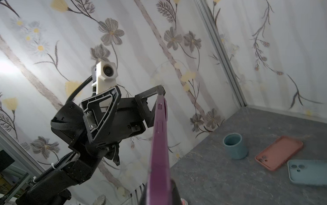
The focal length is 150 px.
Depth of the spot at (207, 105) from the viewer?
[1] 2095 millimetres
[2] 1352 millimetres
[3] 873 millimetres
[3]
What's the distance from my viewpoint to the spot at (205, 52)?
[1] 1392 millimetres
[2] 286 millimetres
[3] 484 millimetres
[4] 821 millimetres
[4]
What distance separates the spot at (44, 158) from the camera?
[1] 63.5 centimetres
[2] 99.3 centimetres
[1]
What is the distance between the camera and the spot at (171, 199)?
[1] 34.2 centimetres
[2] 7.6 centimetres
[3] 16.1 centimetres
[2]
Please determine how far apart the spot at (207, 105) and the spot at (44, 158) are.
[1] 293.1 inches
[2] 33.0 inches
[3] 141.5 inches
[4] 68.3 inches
[2]
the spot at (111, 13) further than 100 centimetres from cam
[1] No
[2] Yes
[1]
